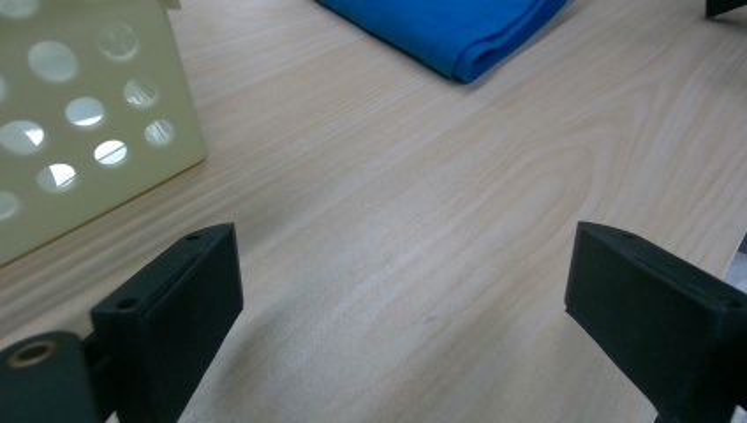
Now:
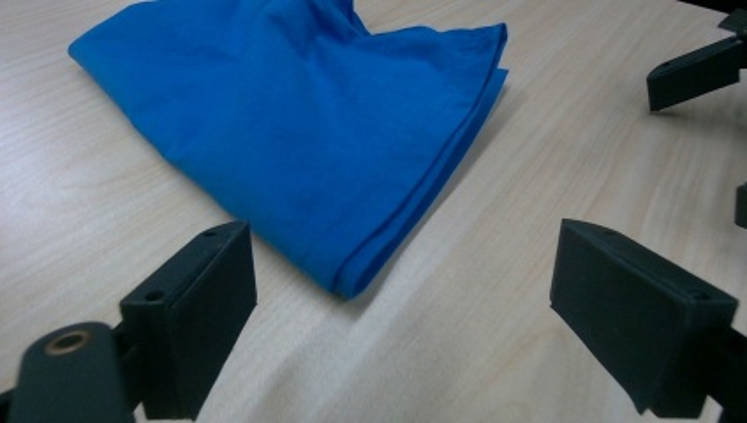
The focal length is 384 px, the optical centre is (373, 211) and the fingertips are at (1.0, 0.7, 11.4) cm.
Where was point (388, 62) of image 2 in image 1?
out of view
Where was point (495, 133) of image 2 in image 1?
[572, 16]
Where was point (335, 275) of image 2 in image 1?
[458, 57]
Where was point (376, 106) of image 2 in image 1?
out of view
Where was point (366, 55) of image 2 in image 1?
out of view
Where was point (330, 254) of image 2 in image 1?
[456, 43]
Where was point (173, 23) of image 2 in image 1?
out of view
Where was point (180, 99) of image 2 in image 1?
out of view
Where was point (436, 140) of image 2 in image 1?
[525, 0]
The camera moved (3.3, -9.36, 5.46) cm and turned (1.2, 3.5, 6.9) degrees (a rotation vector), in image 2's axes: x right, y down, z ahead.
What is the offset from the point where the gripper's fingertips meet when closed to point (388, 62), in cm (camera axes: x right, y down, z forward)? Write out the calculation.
In image 1: out of view, so can't triangulate
Depth by eye: about 19.6 cm
Right of the camera = (x - centre x) * depth / focal length = (388 - 373) * 19.6 / 384 = 0.8 cm
Down from the camera = (y - centre y) * depth / focal length = (62 - 211) * 19.6 / 384 = -7.6 cm
From the fingertips = (right, down, depth) - fingertips = (0.8, -7.6, 19.6) - (1.0, 0.7, 11.4) = (-0.2, -8.3, 8.2) cm
If I closed now, would that point be between the fingertips? no
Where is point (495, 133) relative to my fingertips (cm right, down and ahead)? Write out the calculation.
In image 1: (572, 16)
Lens distortion: small
With the camera's turn undone = (572, 16) rotated by (-1.2, -3.5, -6.9) degrees = (518, 11)
Parallax in y = 11 - 133 = -122 px
Pixels from centre = 11 - 211 = -200 px
Depth = (focal length * move down - pixels from centre * move ahead) / parallax = (384 * (-9.36) - (-200) * 5.46) / (-122) = (-3594.24 - (-1092)) / (-122) = -2502.24 / (-122) = 20.5 cm
Right of the camera = (x - centre x) * depth / focal length = (495 - 373) * 20.5 / 384 = 6.5 cm
Down from the camera = (y - centre y) * depth / focal length = (133 - 211) * 20.5 / 384 = -4.2 cm
From the fingertips = (right, down, depth) - fingertips = (6.5, -4.2, 20.5) - (1.0, 0.7, 11.4) = (5.5, -4.9, 9.1) cm
If I closed now, would that point be between the fingertips? no
